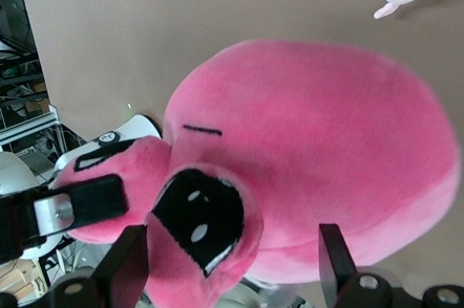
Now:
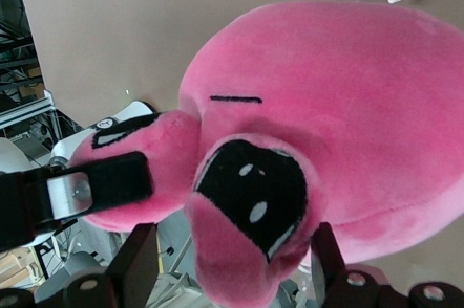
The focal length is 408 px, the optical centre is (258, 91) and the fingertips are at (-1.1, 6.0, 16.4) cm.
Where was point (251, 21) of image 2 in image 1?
[226, 58]
